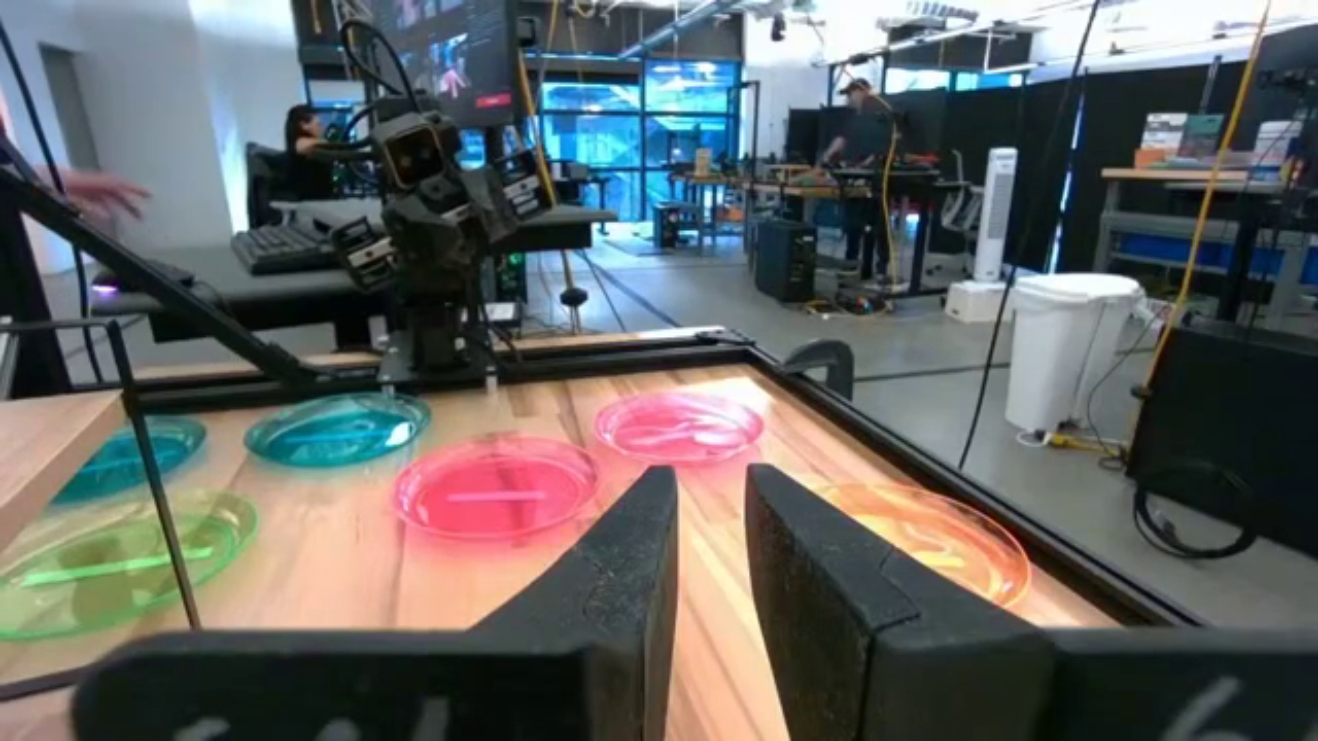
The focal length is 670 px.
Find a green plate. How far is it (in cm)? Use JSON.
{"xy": [93, 579], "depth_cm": 40.7}
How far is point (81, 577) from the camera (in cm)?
40.9
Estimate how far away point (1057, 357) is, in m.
2.724
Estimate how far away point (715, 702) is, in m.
0.319
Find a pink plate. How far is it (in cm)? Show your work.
Position in the image: (501, 484)
Edges: (396, 486), (596, 486)
Span in the image = 596 − 396 = 200 px
Real span ≈ 15.3 cm
Depth = focal length × real span / span in the image = 670 × 15.3 / 200 = 51.3 cm
